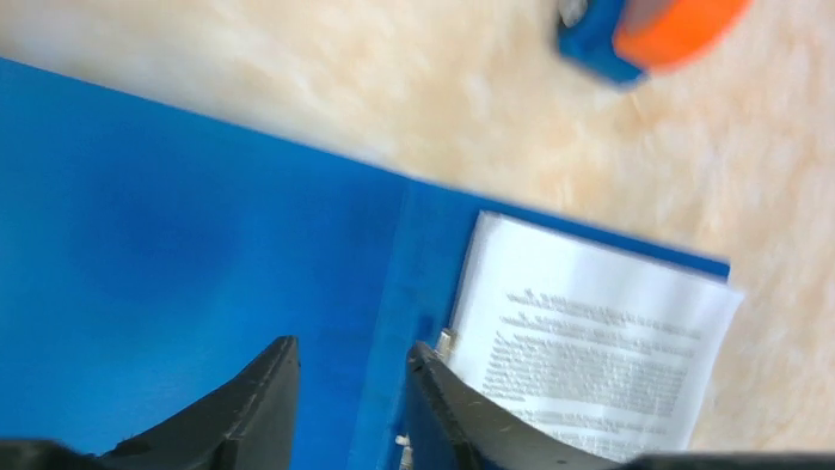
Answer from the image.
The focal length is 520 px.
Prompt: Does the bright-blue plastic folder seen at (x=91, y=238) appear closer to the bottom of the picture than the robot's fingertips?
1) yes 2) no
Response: 2

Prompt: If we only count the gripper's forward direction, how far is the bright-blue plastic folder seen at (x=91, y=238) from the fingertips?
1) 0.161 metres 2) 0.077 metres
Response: 2

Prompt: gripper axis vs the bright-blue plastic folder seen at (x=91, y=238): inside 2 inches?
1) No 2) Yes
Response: 1

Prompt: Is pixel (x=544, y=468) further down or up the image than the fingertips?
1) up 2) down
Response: 2

